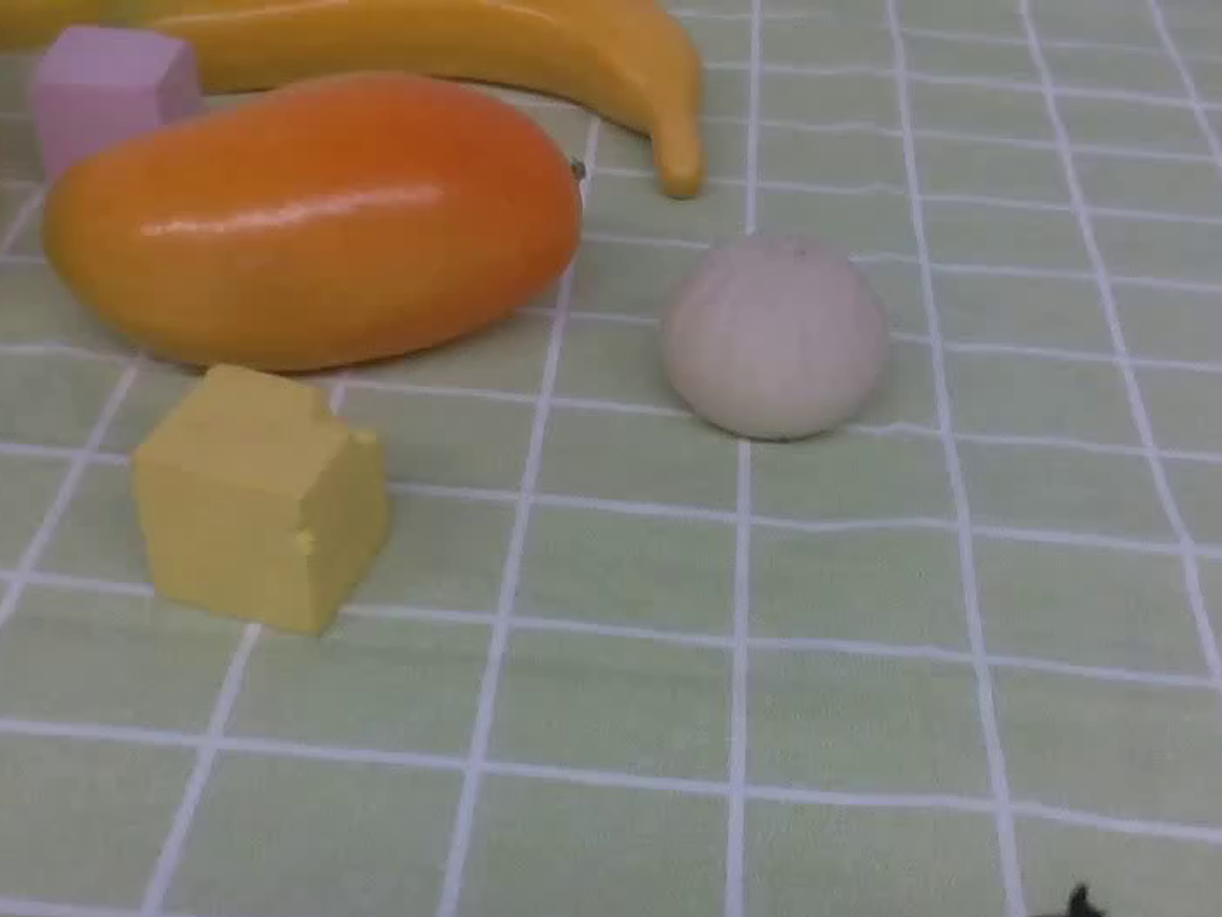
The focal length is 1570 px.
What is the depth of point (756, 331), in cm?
35.2
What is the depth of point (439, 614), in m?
0.315
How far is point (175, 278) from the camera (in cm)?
34.6
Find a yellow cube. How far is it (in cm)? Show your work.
Location: (262, 487)
Edges: (133, 467), (387, 529)
Size in the image = √((387 − 133)² + (529 − 467)²) = 261 px
Physical size ≈ 5.1 cm
Distance from the camera = focal length × physical size / size in the image = 1570 × 5.1 / 261 = 30.7 cm
